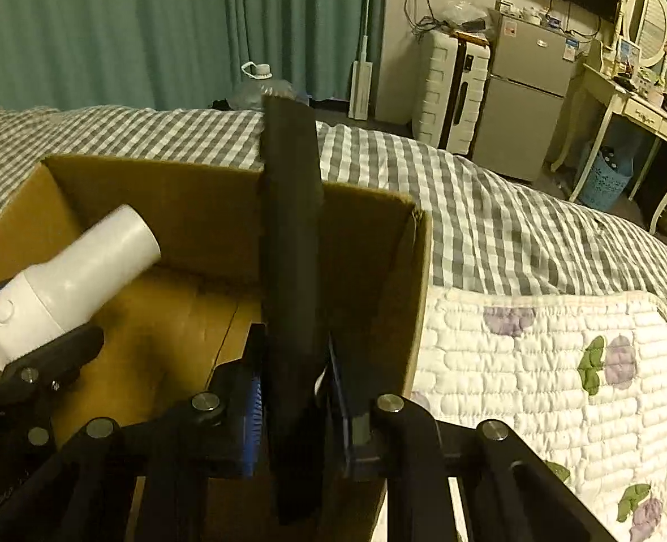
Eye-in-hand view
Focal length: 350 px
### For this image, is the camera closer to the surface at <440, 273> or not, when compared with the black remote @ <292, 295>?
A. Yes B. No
B.

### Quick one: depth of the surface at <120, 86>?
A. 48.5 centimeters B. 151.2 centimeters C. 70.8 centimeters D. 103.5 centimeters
D.

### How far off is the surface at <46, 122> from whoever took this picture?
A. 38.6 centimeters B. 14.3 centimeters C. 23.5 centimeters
A.

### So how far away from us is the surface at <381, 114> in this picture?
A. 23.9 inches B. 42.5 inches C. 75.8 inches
C.

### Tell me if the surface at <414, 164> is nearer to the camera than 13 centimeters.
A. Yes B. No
B.

